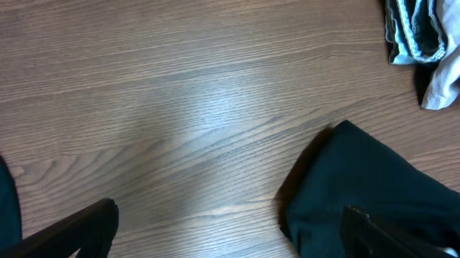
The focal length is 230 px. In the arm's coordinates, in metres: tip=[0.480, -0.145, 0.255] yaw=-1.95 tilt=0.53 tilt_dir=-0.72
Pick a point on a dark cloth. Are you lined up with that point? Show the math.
Dark cloth: pixel (360, 175)
Spot straight below the gripper: (195, 158)
Offset right in the image ~ 0.232 m
Offset up in the image ~ -0.021 m
Image right, in the arm's axes = (cos(yaw), sin(yaw)) = (cos(-1.95), sin(-1.95)) = (-0.370, -0.929)
Image up, in the arm's axes = (-sin(yaw), cos(yaw)) = (0.929, -0.370)
Move = offset right * image right + offset up * image up = 0.232 * (-0.370, -0.929) + (-0.021) * (0.929, -0.370) = (-0.105, -0.208) m
New position = tip + move = (0.480, -0.145) + (-0.105, -0.208) = (0.375, -0.353) m
Distance to move = sqrt((-0.105)**2 + (-0.208)**2) = 0.233 m
Lined up (within 0.02 m)? 0.233 >= 0.02, so no
